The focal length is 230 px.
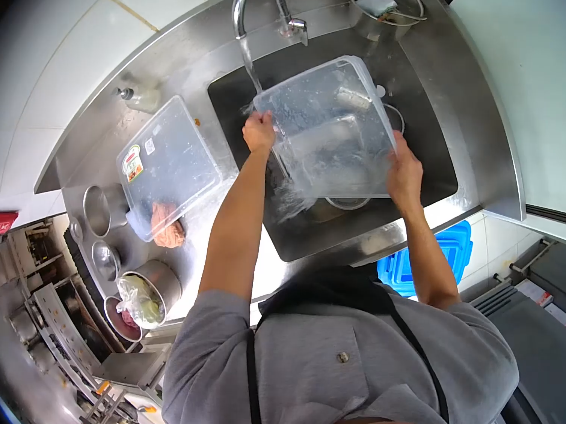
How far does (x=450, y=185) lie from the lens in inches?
24.63

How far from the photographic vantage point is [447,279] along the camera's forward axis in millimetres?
344

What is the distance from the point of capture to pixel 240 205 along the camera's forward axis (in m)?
0.380

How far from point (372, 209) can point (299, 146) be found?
1.333ft

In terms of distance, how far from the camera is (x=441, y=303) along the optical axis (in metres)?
0.315

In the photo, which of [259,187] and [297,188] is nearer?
[259,187]

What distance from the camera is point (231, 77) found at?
0.544 metres

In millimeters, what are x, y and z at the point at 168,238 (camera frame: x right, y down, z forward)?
(-305, 66, 556)

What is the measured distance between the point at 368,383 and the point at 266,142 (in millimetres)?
466

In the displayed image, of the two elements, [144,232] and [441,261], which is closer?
[441,261]

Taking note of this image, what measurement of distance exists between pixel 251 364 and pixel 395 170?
14.25 inches

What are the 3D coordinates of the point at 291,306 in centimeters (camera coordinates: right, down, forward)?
(1.0, 13.2, 30.4)

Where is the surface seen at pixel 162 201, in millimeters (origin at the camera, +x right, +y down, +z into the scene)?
(-318, -30, 546)

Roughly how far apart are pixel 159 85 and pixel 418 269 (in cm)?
76.7

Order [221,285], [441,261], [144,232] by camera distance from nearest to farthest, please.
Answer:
[221,285] < [441,261] < [144,232]

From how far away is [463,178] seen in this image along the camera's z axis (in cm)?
46.6

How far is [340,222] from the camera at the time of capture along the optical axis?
77.1 cm

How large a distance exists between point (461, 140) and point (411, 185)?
29.6cm

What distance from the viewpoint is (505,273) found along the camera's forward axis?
3.987ft

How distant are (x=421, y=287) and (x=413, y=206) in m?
0.159

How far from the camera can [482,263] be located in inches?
53.38

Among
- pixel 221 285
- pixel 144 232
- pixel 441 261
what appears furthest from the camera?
pixel 144 232
